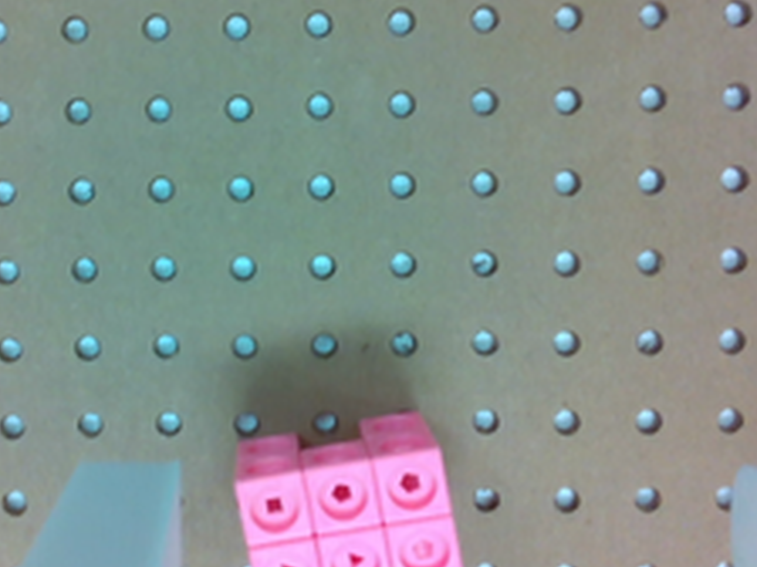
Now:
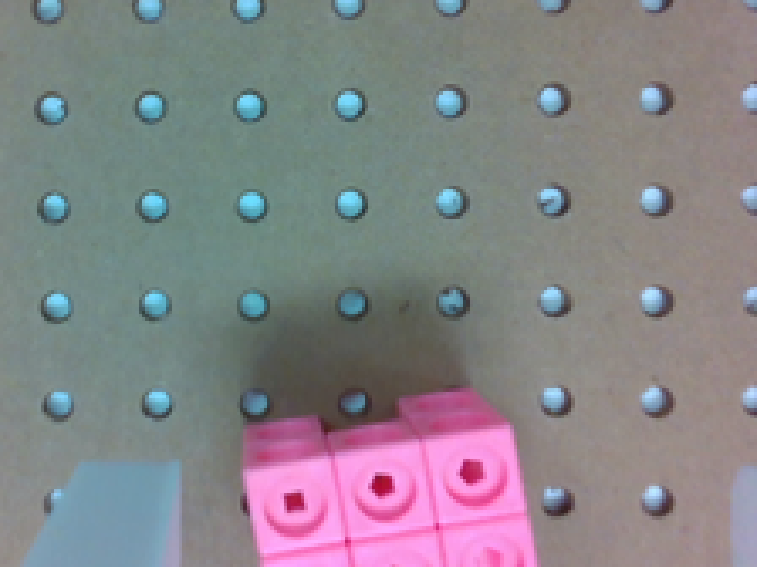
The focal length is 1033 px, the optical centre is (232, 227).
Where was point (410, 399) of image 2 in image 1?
[369, 421]
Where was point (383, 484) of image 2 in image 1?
[342, 492]
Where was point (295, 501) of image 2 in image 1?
[275, 504]
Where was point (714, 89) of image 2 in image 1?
[614, 174]
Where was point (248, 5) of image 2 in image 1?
[239, 107]
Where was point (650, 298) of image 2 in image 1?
[562, 340]
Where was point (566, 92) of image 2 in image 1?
[494, 177]
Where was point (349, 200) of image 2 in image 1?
[321, 263]
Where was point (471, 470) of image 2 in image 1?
[410, 481]
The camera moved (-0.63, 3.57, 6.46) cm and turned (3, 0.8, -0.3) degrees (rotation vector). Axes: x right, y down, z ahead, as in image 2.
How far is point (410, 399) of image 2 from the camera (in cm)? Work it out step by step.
Match in image 1: (369, 421)
Lens distortion: small
Without the rotation = (369, 421) rotated by (-3, -0.8, 0.3) degrees = (355, 478)
Disparity in y = 478 - 399 = 79 px
Pixels from centre = 478 - 227 = 251 px
Depth = (focal length × move down - pixels from centre × move ahead) / disparity = (1033 × 3.57 - 251 × 6.46) / 79 = (3687.81 - 1621.46) / 79 = 2066.35 / 79 = 26.2 cm
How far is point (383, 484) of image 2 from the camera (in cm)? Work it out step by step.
Match in image 1: (342, 492)
Lens distortion: small
Without the rotation = (342, 492) rotated by (-3, -0.8, 0.3) degrees = (327, 551)
Disparity in y = 551 - 484 = 67 px
Pixels from centre = 551 - 227 = 324 px
Depth = (focal length × move down - pixels from centre × move ahead) / disparity = (1033 × 3.57 - 324 × 6.46) / 67 = (3687.81 - 2093.04) / 67 = 1594.77 / 67 = 23.8 cm
